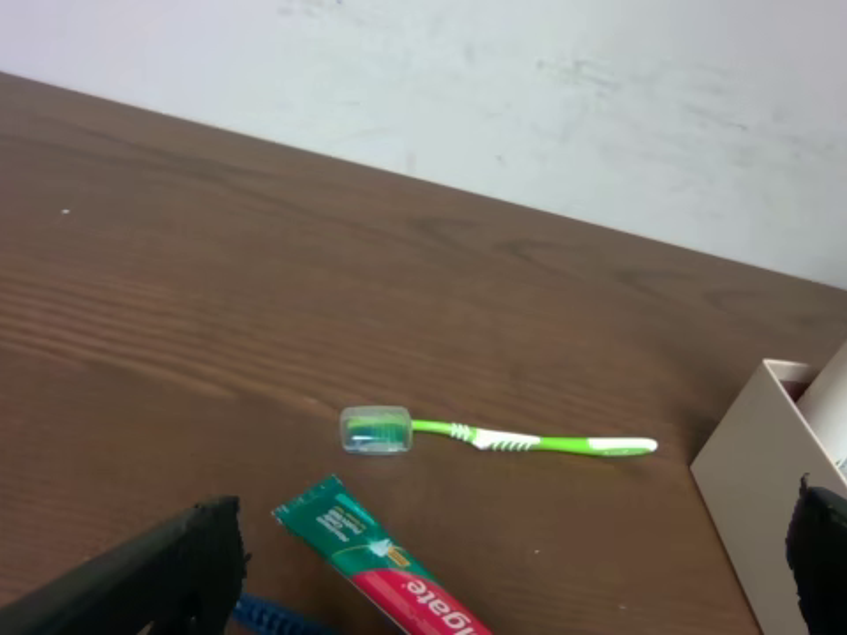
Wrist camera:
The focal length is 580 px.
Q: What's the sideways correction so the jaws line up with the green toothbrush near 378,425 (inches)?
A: Looks like 2.7 in left.
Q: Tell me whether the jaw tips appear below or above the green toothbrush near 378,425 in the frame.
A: In the frame, the jaw tips are below the green toothbrush near 378,425.
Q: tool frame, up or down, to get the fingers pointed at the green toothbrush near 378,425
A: Go down.
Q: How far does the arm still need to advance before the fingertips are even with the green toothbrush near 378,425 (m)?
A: Roughly 0.179 m ahead of the tips.
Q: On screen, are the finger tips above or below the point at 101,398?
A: The finger tips appear below the point at 101,398 in the photo.
